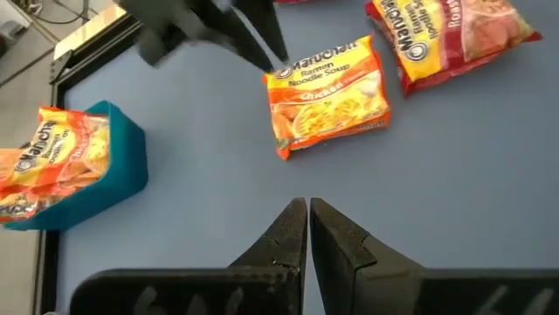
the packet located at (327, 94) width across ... 11.9 cm
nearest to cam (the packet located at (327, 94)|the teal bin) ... the packet
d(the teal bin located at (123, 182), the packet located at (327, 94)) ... 26.8 cm
